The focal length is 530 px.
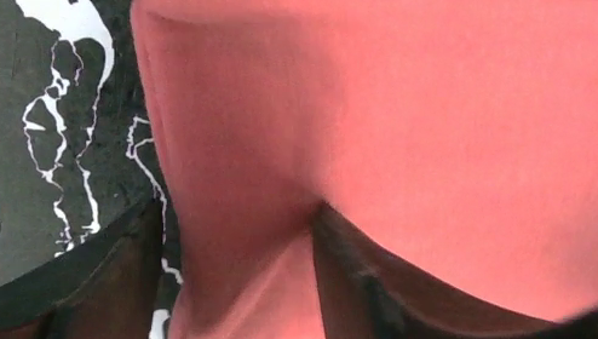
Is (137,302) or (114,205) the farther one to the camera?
(114,205)

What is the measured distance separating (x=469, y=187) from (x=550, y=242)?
0.037 m

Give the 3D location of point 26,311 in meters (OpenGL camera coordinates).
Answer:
(-0.038, -0.020, -0.070)

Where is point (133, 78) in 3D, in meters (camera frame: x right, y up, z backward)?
(-0.045, 0.025, -0.136)

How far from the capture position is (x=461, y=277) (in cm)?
16.5

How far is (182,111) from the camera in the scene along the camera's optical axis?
0.117 m

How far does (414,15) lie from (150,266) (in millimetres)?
87

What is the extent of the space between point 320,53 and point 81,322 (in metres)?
0.076

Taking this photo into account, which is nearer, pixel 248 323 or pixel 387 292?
pixel 387 292

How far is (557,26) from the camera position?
131 millimetres

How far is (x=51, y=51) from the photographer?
0.130 m

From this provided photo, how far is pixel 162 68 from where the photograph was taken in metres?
0.112

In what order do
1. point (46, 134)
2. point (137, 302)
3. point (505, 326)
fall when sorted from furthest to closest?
point (46, 134)
point (137, 302)
point (505, 326)

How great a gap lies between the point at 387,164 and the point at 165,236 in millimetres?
73

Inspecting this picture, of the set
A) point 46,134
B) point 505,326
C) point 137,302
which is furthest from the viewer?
point 46,134

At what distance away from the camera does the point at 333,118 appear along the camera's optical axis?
12.8cm

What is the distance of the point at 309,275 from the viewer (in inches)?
5.88

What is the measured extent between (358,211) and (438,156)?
0.025 meters

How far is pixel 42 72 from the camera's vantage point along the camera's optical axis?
0.433ft

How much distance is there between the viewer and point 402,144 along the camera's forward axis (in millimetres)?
137

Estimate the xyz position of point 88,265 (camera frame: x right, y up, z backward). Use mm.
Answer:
(-38, -18, -92)

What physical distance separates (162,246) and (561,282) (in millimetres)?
126
